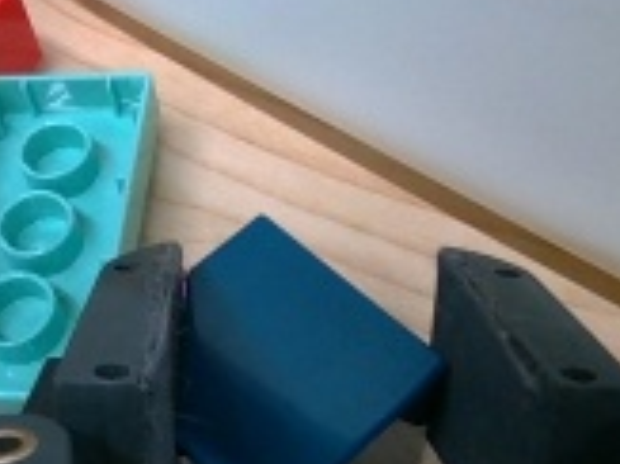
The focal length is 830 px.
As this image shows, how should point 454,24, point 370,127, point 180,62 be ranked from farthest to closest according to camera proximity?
point 180,62, point 370,127, point 454,24

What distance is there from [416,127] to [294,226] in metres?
0.029

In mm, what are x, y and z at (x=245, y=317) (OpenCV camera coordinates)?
(-8, 10, 96)

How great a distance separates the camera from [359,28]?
0.120 m

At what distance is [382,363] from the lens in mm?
91

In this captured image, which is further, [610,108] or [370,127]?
[370,127]

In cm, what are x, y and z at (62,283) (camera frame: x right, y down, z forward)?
(-4.0, 0.8, 13.1)

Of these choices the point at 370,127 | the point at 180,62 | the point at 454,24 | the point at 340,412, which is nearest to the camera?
the point at 340,412

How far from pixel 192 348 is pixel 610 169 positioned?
0.057 m

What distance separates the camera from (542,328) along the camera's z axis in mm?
80

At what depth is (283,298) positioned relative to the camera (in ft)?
0.319

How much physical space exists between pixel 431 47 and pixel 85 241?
64 mm

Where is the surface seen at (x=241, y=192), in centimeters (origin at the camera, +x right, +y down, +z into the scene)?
(-1.3, -0.7, 14.9)

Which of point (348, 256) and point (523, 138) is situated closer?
point (523, 138)

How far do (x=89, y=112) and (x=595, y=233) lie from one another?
9.0 cm

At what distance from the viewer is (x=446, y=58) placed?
0.369 ft

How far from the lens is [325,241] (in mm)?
143

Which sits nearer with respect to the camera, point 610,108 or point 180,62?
point 610,108

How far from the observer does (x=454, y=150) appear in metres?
0.126

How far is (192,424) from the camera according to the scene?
8.8cm

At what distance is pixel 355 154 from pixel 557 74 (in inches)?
2.19

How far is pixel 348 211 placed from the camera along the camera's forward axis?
14.6 cm

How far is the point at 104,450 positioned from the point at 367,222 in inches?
3.21
